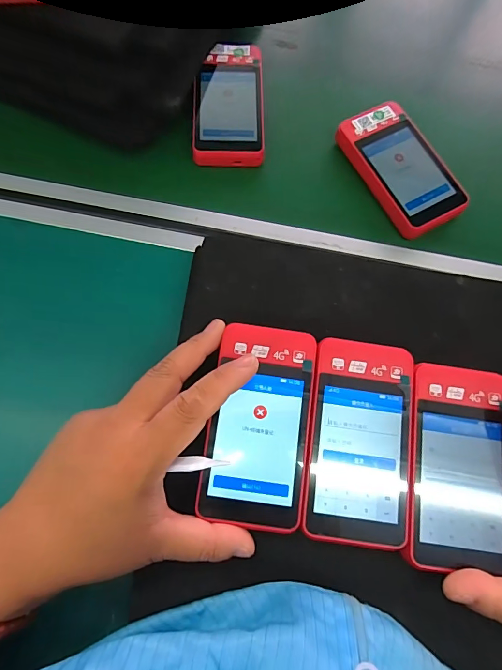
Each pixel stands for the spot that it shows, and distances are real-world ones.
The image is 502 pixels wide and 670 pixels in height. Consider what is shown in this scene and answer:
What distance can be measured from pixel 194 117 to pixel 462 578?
38.3 centimetres

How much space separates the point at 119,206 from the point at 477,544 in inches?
13.60

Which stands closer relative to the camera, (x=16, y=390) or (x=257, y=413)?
(x=257, y=413)

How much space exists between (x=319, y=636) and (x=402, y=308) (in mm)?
206

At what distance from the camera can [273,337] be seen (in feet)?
0.816

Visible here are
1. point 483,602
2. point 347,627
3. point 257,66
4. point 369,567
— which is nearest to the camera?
point 347,627

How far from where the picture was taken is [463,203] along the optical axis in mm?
324

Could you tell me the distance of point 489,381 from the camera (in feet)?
0.813

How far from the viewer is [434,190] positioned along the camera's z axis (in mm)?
328

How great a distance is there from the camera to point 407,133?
1.119ft

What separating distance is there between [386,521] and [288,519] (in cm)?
5.7

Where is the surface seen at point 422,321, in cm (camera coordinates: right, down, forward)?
(12.4, -1.0, 27.9)

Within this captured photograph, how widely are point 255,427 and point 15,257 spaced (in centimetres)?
23.2

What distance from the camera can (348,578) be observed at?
0.229 meters

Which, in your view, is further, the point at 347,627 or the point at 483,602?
the point at 483,602

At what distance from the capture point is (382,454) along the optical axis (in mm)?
234

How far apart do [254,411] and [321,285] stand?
10.5cm

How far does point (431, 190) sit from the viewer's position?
327 mm

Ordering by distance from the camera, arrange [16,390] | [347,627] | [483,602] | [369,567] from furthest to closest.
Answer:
[16,390] → [369,567] → [483,602] → [347,627]

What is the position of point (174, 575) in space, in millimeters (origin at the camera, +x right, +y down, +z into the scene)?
(-45, 143, 230)

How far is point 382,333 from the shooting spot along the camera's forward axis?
0.275m

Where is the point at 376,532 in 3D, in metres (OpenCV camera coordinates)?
(0.072, 0.114, 0.224)

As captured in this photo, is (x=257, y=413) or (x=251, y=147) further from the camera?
(x=251, y=147)
